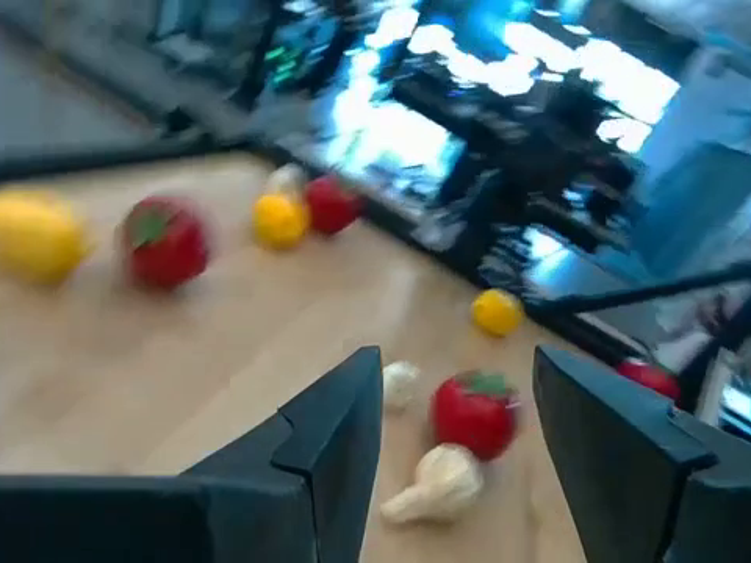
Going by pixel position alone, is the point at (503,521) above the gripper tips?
no
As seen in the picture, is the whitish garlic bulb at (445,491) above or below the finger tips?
below
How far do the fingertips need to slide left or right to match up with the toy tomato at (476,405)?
right: 3.8 centimetres
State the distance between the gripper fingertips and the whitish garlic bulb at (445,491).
22.5 centimetres
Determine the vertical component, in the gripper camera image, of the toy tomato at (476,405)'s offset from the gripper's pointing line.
down: 15.4 centimetres
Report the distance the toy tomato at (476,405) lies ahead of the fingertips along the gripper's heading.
22.4 centimetres
